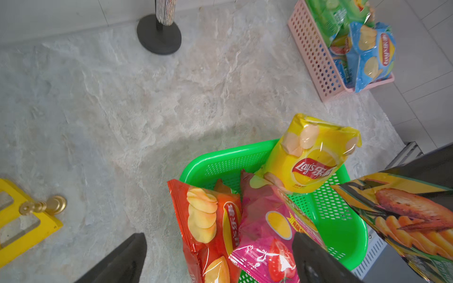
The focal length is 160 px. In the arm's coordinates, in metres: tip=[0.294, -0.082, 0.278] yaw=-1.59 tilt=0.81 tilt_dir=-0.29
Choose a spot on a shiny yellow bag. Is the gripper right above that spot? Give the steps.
Shiny yellow bag: at (308, 159)
Going straight down, the gripper lands at: (198, 219)
Error right in the image ≈ 0.199 m
Error up in the image ≈ 0.086 m
Image right, in the arm's axes = (cos(yaw), sin(yaw)) = (cos(-1.59), sin(-1.59)) = (-0.019, -1.000)
Image up, in the arm's axes = (-sin(yaw), cos(yaw)) = (1.000, -0.019)
Move = error right × image right + error up × image up = 0.199 × (-0.019, -1.000) + 0.086 × (1.000, -0.019) = (0.082, -0.201) m
Goal = tip + move = (0.294, -0.082) + (0.082, -0.201) = (0.376, -0.283) m
Length of the move = √(0.082² + (-0.201)²) = 0.217 m
Lined up (within 0.02 m)? 0.217 ≥ 0.02, so no
